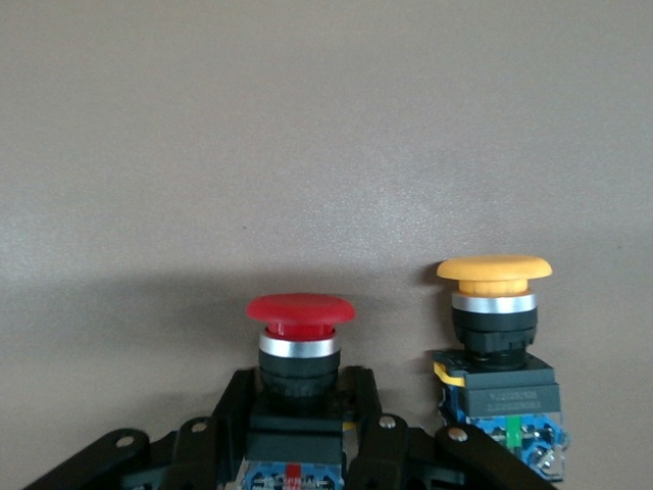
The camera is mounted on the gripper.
Depth-wise, which is further back, the spot at pixel column 256, row 30 or the red-capped button at column 300, row 311? Answer in JSON.
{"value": "spot at pixel column 256, row 30"}

What's the camera depth reading for the yellow-capped button at column 494, row 271? Measure in m. Answer in JSON.
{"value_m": 0.130}

Tell me the distance from the viewpoint to the spot at pixel column 463, row 47. Measure in m. Answer in JSON.
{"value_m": 0.161}

How far is the spot at pixel column 493, row 295 from where the picture was taken? Measure in m. Answer in JSON.
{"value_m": 0.132}

Distance between the spot at pixel column 256, row 30 and the yellow-capped button at column 494, row 271 please
Measure in m. Answer in JSON.
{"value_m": 0.131}

Can you tell how far the spot at pixel column 24, row 145 is from the camera? Measure in m. Answer in JSON.
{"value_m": 0.155}

Between the spot at pixel column 509, row 365 and the spot at pixel column 104, row 453, which is further from where the shot was taken? Answer in JSON.
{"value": "spot at pixel column 509, row 365"}

